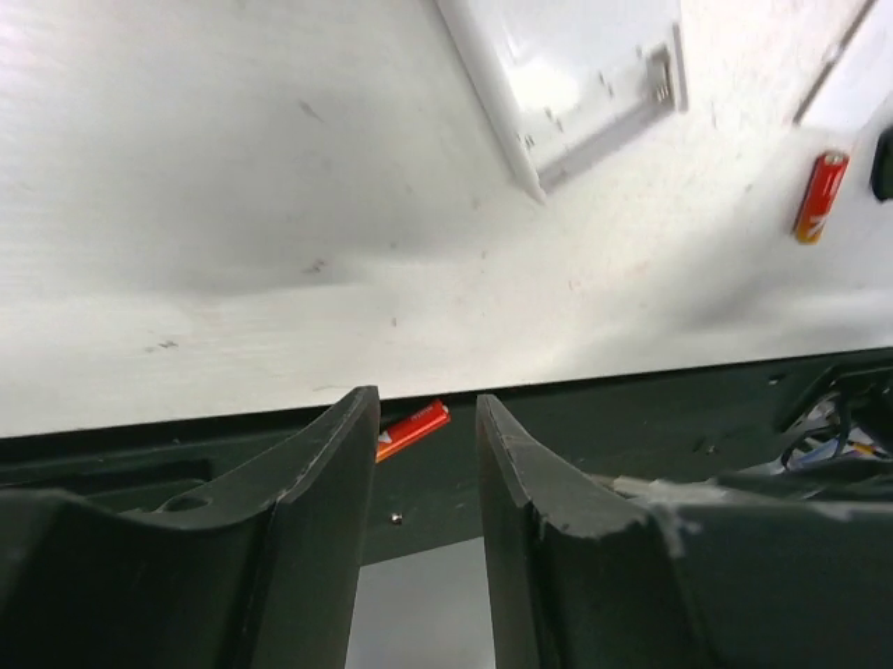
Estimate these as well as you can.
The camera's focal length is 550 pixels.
How far forward must the end effector still travel before its fingertips come level with the red battery at (832, 163) in metres? Answer: about 0.114 meters
What's the horizontal offset of the red battery at (832, 163) from the tool tip in this view in metres? Answer: 0.160 meters to the right
